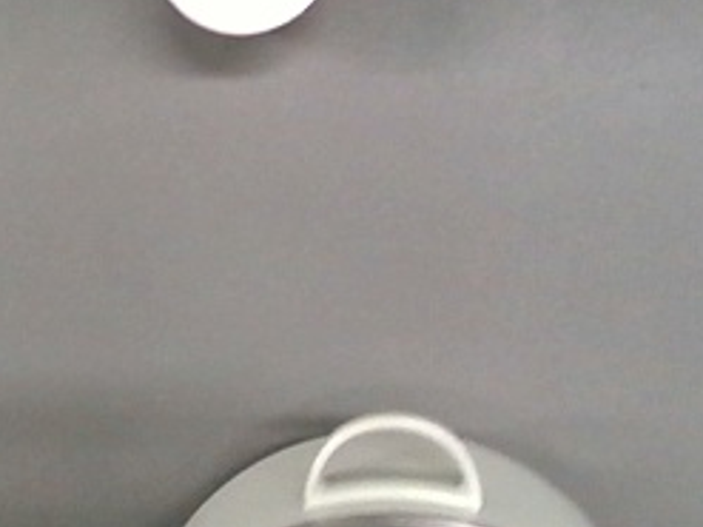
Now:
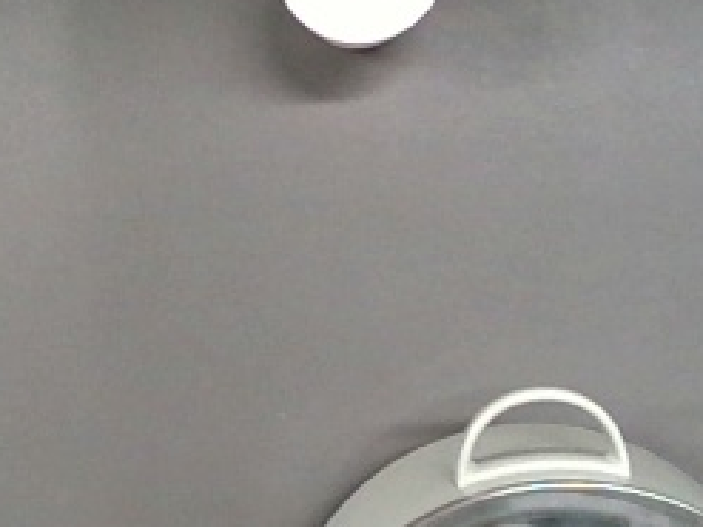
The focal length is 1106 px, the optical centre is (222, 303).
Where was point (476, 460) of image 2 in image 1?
[326, 480]
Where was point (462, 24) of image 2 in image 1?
[369, 3]
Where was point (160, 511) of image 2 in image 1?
[33, 483]
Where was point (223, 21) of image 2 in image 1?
out of view
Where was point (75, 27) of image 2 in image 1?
out of view
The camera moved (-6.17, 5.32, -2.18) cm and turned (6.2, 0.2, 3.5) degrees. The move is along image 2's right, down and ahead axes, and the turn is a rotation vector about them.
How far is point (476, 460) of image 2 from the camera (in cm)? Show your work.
Match in image 1: (326, 480)
Lens distortion: small
Corrected for the turn = (326, 480) rotated by (-6.2, -0.2, -3.5) degrees = (339, 598)
Disparity in y = 598 - 460 = 138 px
Pixels from centre = 598 - 303 = 295 px
Depth = (focal length * move down - pixels from centre * move ahead) / disparity = (1106 * 5.32 - 295 * (-2.18)) / 138 = (5883.92 - (-643.1)) / 138 = 6527.02 / 138 = 47.3 cm
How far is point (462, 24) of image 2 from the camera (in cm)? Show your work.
Match in image 1: (369, 3)
Lens distortion: small
Corrected for the turn = (369, 3) rotated by (-6.2, -0.2, -3.5) degrees = (347, 120)
Disparity in x = 347 - 462 = -115 px
Pixels from centre = 347 - 222 = 125 px
Depth = (focal length * move right - pixels from centre * move ahead) / disparity = (1106 * (-6.17) - 125 * (-2.18)) / (-115) = (-6824.02 - (-272.5)) / (-115) = -6551.52 / (-115) = 57.0 cm
